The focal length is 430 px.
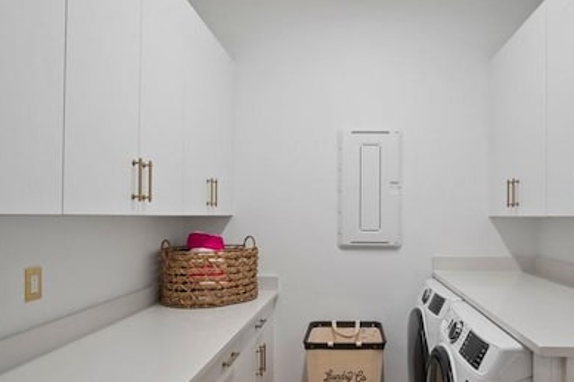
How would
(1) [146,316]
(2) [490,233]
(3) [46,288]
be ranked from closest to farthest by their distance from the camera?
1. (3) [46,288]
2. (1) [146,316]
3. (2) [490,233]

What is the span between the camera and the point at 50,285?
1.62 metres

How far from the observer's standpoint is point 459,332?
152 centimetres

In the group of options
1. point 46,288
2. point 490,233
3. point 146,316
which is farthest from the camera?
point 490,233

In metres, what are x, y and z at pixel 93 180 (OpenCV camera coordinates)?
(-0.54, -0.02, 1.34)

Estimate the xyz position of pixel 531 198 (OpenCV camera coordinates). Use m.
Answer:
(1.18, 0.03, 1.94)

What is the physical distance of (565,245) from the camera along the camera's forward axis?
2185mm

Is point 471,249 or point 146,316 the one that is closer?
point 146,316

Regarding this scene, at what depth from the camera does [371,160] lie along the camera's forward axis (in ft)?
8.77

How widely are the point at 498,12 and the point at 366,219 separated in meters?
1.54

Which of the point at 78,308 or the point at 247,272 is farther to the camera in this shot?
the point at 247,272

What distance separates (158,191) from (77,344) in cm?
62

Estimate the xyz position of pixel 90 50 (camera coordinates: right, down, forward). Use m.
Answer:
(-0.54, -0.39, 1.34)

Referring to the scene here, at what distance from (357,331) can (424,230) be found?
0.74m

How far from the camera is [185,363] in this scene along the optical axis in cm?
136

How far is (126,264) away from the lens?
7.02ft

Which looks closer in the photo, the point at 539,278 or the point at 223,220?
the point at 539,278

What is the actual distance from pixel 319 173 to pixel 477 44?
4.20 ft

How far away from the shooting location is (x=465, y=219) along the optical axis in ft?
8.46

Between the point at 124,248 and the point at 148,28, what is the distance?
39.1 inches

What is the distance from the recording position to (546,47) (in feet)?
5.96

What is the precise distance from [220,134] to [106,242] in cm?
89

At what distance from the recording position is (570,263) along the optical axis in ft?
6.91
